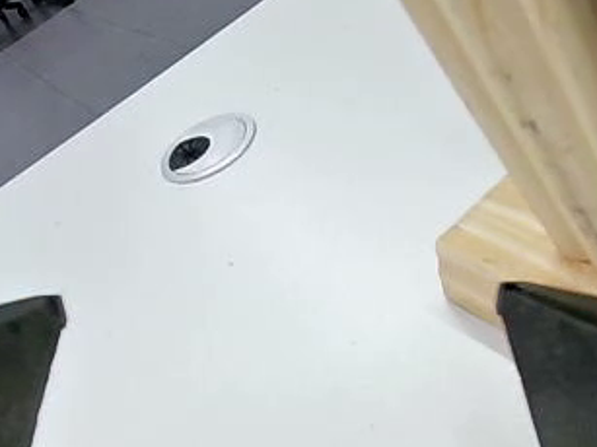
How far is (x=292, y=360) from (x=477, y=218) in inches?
3.38

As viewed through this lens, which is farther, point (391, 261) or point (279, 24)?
point (279, 24)

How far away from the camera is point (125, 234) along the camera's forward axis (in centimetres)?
33.6

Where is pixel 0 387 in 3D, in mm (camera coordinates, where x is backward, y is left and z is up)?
(-73, 39, -22)

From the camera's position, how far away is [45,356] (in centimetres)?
8.6

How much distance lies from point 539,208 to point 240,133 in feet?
0.782

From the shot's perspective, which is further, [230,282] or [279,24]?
[279,24]

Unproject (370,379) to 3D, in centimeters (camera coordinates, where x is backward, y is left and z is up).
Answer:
(-21.0, -2.6, -5.7)

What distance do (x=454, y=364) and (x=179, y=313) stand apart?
128 mm

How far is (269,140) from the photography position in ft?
1.177

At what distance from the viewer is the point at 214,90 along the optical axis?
0.430 meters

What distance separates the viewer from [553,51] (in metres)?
0.116

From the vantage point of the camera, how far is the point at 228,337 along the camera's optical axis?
24.9 centimetres

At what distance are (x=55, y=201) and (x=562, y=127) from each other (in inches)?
13.52

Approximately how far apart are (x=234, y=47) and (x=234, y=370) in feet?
1.023

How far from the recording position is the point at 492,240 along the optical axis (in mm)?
201

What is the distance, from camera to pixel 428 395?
0.198 metres

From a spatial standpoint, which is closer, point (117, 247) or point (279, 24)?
point (117, 247)

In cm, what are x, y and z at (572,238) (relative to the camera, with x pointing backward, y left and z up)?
(-16.8, -7.4, -0.5)

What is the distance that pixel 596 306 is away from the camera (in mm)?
80
